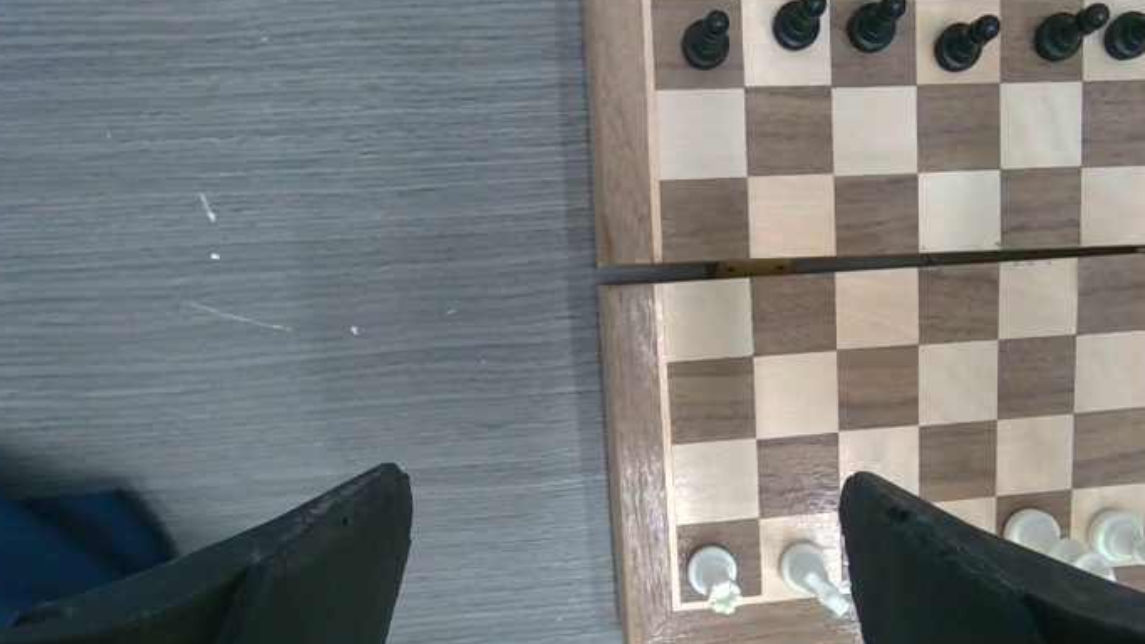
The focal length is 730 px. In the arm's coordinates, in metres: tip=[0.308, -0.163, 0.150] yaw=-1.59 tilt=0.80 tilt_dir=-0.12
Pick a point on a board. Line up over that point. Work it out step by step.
Board: pixel (988, 383)
Spot straight below the gripper: (593, 417)
Error right in the picture ≈ 0.144 m
Error up in the picture ≈ 0.014 m
Picture right, in the arm's axes = (cos(yaw), sin(yaw)) = (cos(-1.59), sin(-1.59)) = (-0.019, -1.000)
Picture up, in the arm's axes = (-sin(yaw), cos(yaw)) = (1.000, -0.019)
Move = error right × picture right + error up × picture up = 0.144 × (-0.019, -1.000) + 0.014 × (1.000, -0.019) = (0.011, -0.144) m
Goal = tip + move = (0.308, -0.163) + (0.011, -0.144) = (0.319, -0.307) m
Length of the move = √(0.011² + (-0.144)²) = 0.144 m
Lined up to begin with (within 0.02 m)? 0.144 ≥ 0.02, so no
